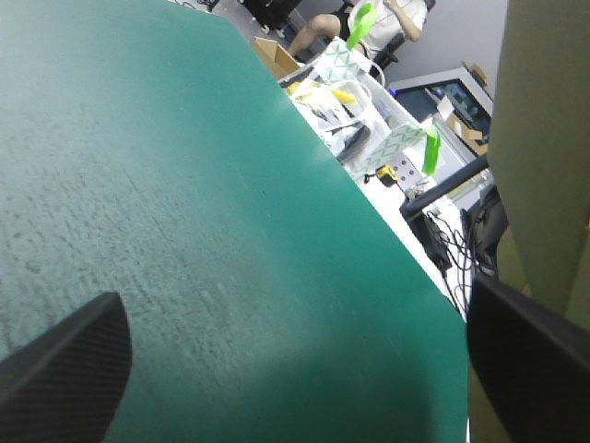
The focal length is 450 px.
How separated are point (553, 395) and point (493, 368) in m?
0.02

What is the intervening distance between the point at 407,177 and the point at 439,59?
8.019 feet

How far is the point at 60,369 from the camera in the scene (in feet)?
0.29

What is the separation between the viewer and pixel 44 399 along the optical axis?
0.08m

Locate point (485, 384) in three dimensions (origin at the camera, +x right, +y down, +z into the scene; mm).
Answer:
(47, 45, 111)

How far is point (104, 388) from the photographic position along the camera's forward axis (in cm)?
10.5

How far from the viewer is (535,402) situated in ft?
0.30

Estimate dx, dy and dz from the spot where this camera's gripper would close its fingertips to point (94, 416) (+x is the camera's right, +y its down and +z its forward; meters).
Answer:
(-0.045, 0.016, -0.019)

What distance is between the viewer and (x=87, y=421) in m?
0.10

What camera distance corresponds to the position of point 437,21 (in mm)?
3091

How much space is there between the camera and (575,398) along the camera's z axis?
0.08 m

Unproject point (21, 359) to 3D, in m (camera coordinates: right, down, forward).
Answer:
(-0.050, 0.030, 0.085)

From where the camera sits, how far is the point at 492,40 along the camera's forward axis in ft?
9.96

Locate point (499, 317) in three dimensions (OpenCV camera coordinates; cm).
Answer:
(4.6, 2.6, 10.3)

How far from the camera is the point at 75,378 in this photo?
0.305 ft

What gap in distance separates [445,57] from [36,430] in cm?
341.6

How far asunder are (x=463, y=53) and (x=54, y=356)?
3.41m

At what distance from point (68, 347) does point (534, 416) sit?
93mm
